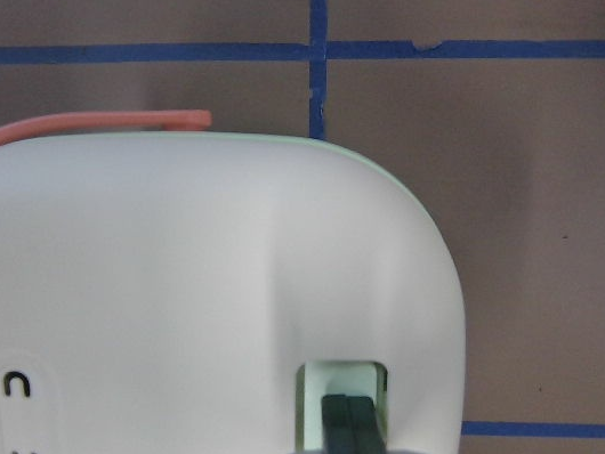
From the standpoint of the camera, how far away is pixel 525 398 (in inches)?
13.49

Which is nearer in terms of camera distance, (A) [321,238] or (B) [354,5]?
(A) [321,238]

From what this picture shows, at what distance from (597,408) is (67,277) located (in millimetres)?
333

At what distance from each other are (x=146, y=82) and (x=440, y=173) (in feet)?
0.606

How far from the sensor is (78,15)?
0.317 meters

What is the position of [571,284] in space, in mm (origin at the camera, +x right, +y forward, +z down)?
(167, 327, 36)

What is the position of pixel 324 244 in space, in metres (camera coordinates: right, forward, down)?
(0.007, 0.166, 0.006)

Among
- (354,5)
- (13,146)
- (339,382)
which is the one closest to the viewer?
(339,382)

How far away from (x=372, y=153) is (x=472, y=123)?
6.0 centimetres

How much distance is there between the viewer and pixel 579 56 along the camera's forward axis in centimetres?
30.4

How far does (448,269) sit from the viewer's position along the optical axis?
177mm

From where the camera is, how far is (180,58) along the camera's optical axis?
0.317 metres

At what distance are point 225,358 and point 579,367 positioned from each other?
26.8 cm

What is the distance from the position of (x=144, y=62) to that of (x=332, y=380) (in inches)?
9.29

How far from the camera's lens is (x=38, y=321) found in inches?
6.75

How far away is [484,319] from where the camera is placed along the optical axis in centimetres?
33.5

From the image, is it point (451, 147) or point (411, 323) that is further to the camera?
point (451, 147)

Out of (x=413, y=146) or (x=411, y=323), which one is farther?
(x=413, y=146)

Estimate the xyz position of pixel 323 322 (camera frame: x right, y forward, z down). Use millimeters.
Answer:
(7, 166, 30)

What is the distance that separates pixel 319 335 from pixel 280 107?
0.612ft

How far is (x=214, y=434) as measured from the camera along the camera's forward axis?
0.170m

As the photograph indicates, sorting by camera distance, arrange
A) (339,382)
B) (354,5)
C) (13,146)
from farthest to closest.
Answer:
(354,5) > (13,146) > (339,382)

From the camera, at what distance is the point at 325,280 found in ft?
0.544
